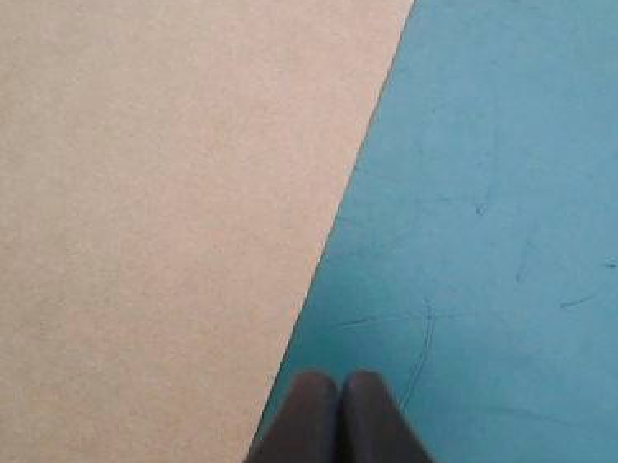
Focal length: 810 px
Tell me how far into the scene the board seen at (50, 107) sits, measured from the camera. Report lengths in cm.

25.0 centimeters

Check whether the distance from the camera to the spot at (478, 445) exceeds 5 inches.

yep

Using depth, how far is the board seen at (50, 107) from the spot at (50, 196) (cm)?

2.7 centimeters

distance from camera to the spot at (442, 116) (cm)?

25.1 centimeters

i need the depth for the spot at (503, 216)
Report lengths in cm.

24.9 centimeters

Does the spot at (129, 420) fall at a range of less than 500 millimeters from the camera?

yep

